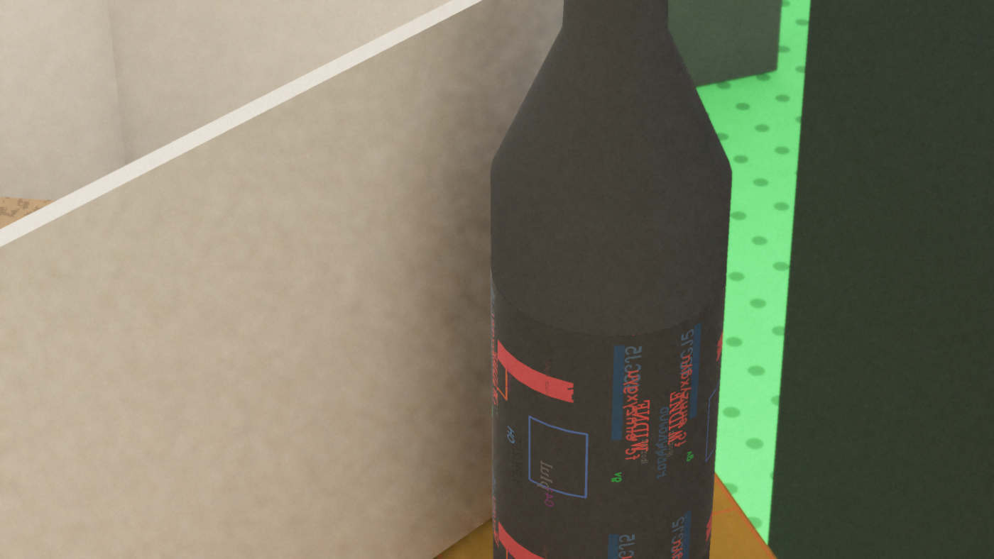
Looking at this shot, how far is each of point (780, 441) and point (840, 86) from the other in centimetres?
29.0

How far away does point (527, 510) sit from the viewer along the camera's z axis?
808mm

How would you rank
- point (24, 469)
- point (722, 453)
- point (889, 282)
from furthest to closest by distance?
point (722, 453) > point (889, 282) > point (24, 469)

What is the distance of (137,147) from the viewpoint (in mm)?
1044

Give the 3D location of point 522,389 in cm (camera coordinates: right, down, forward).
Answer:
(0.8, 3.5, 78.1)

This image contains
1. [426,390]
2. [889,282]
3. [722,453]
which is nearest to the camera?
[426,390]

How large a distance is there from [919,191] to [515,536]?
0.57 m

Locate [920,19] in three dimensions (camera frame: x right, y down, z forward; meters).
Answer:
(0.223, -0.137, 1.282)

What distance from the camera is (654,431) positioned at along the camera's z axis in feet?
2.56

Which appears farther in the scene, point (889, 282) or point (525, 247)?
point (889, 282)

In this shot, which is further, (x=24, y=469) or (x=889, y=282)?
(x=889, y=282)

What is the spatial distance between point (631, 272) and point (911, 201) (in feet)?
2.05

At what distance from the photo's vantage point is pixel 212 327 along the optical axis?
74.8 centimetres

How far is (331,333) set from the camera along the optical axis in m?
0.79

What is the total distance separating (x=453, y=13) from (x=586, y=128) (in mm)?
74

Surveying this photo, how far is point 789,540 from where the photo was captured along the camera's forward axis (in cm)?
160.4

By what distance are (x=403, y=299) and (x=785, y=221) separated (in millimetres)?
1440

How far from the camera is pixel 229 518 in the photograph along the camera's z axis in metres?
0.79

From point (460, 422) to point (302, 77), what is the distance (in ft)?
0.58

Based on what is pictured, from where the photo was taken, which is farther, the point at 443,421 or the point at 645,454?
the point at 443,421

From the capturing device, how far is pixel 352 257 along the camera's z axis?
30.92 inches

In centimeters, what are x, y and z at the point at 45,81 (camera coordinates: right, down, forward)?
(-18.6, -8.1, 100.3)

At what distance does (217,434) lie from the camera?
77.0 cm
